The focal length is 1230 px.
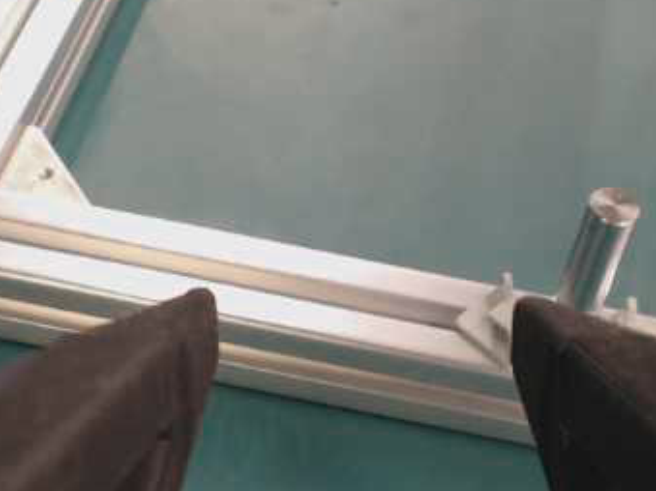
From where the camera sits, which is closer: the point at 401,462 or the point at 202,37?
the point at 401,462

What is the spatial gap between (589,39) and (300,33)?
10.6 centimetres

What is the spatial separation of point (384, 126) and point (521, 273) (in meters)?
0.073

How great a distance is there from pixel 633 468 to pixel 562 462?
3.7cm

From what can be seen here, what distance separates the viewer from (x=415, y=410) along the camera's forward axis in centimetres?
33.3

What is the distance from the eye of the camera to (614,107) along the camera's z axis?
430 mm

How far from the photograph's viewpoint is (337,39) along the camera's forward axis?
0.440 metres

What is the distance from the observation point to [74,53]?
0.405m

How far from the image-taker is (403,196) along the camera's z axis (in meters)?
0.392

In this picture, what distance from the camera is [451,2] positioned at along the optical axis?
0.460m

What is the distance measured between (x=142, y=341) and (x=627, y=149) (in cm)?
32.0

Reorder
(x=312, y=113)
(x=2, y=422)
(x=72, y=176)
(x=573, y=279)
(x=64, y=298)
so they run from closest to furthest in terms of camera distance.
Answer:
(x=2, y=422) < (x=573, y=279) < (x=64, y=298) < (x=72, y=176) < (x=312, y=113)

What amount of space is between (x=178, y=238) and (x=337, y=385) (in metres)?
0.059

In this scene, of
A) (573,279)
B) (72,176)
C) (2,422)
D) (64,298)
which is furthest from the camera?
(72,176)

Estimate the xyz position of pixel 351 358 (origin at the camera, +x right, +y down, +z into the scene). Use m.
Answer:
(0.006, 0.030, 0.324)

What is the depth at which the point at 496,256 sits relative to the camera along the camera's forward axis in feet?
1.244

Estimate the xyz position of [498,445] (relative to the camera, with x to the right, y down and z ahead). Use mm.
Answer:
(46, 55, 335)

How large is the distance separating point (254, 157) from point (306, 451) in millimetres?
110

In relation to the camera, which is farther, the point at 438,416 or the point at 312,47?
the point at 312,47

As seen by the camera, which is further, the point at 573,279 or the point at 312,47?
the point at 312,47

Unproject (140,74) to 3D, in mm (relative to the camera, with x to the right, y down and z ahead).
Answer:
(-64, -58, 419)

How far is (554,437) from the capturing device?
141 millimetres

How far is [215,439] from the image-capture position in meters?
0.328
